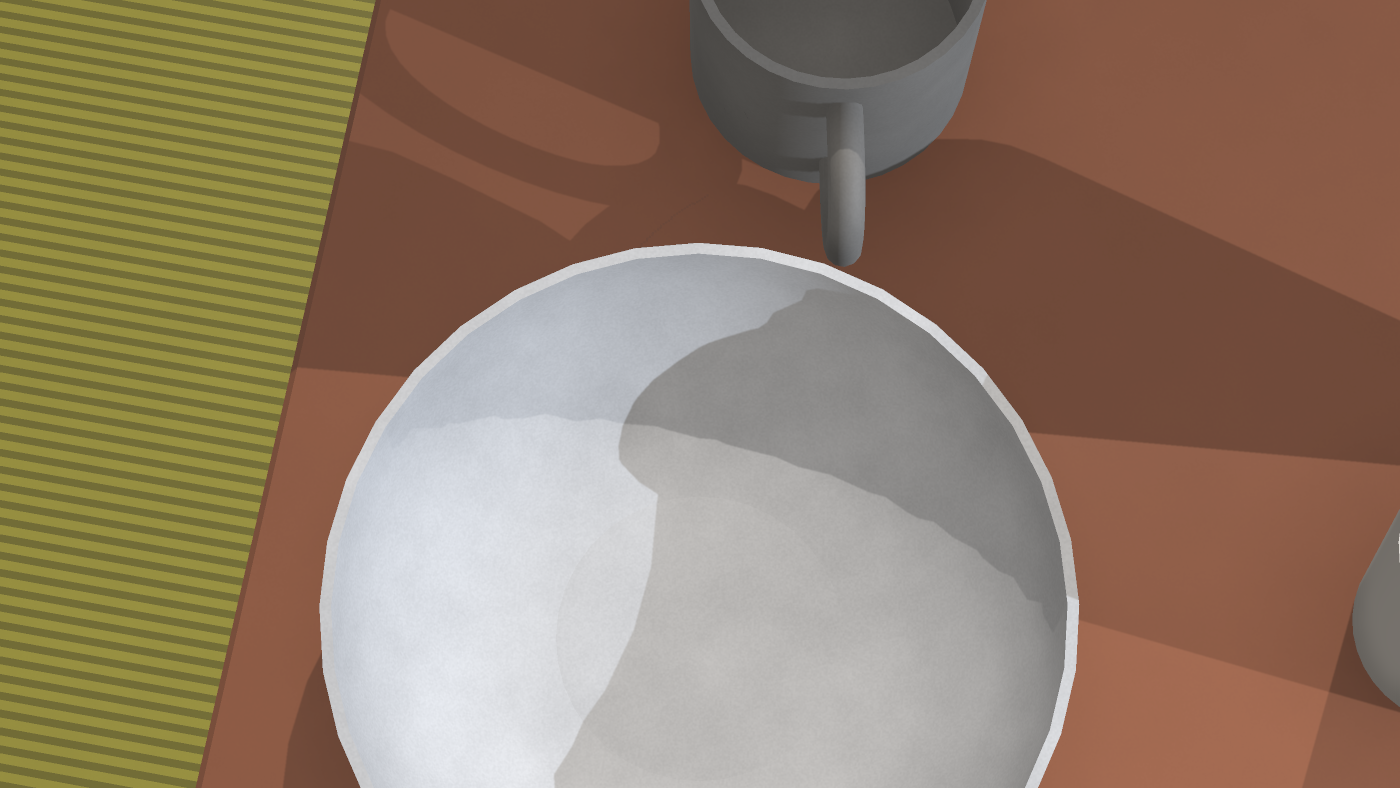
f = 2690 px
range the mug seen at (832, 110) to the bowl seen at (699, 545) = 0.13 m
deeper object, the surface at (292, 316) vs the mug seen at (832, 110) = the surface at (292, 316)
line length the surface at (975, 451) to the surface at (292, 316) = 0.94 m
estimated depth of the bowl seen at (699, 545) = 0.75 m
